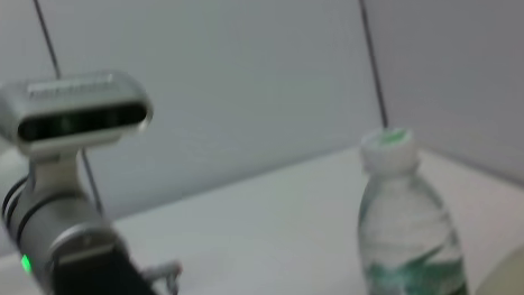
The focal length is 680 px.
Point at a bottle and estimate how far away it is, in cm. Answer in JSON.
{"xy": [411, 283], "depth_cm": 39.7}
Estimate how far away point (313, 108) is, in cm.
90.9
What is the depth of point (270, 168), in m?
0.92
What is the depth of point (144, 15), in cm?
84.5
